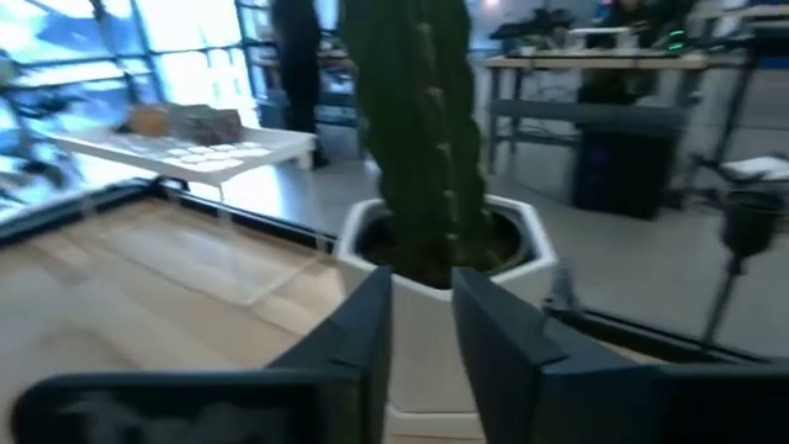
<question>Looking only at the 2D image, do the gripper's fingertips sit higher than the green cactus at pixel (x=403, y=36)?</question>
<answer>no</answer>
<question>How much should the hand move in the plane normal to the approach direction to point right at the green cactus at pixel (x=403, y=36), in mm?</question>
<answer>5 mm to the left and 71 mm up</answer>
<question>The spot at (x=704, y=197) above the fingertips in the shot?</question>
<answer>yes</answer>
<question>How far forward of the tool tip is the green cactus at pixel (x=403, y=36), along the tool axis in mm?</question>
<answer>122 mm</answer>
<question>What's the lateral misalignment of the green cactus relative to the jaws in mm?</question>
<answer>5 mm to the left</answer>
